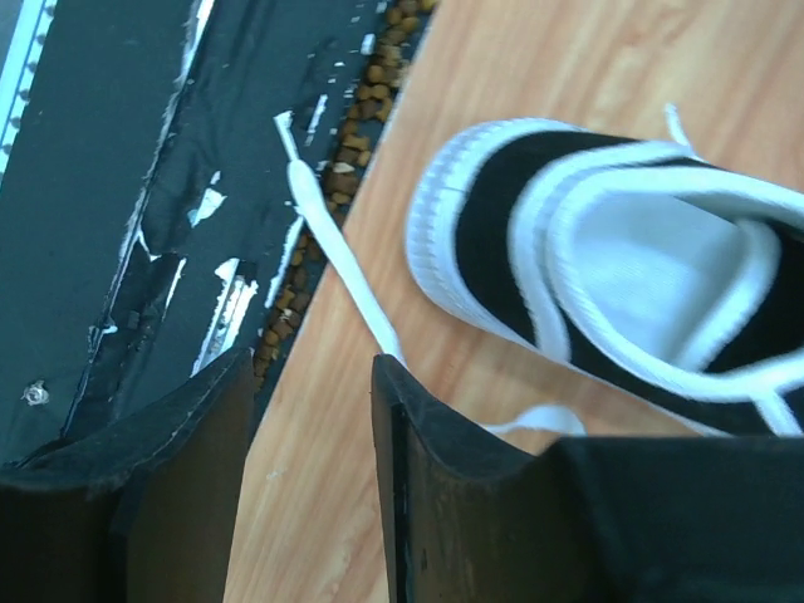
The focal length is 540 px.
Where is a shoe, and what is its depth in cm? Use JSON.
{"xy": [641, 263], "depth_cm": 17.0}
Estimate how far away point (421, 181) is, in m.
0.193
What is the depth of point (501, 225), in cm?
15.3
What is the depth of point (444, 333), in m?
0.219
